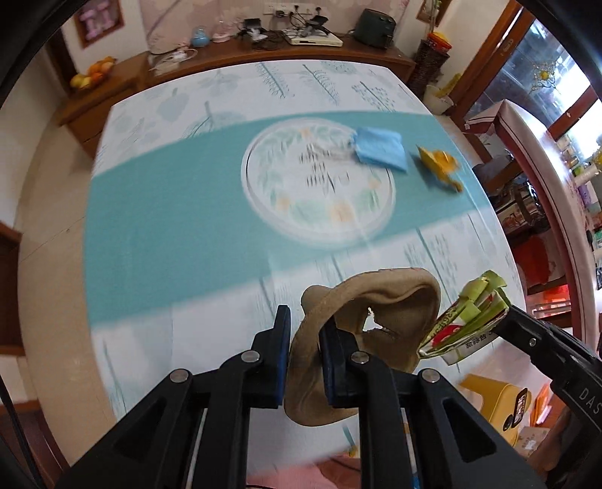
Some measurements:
1. How much further from the lens than the spot at (199, 202) is the spot at (426, 197)? Reply in plain English.
Along the viewing axis, the spot at (426, 197) lies beyond the spot at (199, 202) by 4.8 centimetres.
2. So how far away from us is the spot at (465, 93) in this picture? Reply in plain English.
From where the picture was taken, the spot at (465, 93) is about 121.4 centimetres away.
3. In this picture, how far from the camera is the spot at (439, 152)? Reply in plain English.
The spot at (439, 152) appears at a camera distance of 30.2 centimetres.
4. Is the spot at (313, 57) nearer to the camera than the spot at (457, 186), or the other way round? Reply in plain English.
Comparing the spot at (457, 186) and the spot at (313, 57), the smaller distance from the camera belongs to the spot at (457, 186).
5. The spot at (426, 197) to the spot at (439, 152), how far? Reply in plain English.
Going straight from the spot at (426, 197) to the spot at (439, 152) covers 9.5 centimetres.
6. I want to know how far the spot at (250, 331) is from the camera. Reply in plain English.
In this image, the depth of the spot at (250, 331) is roughly 21.3 centimetres.
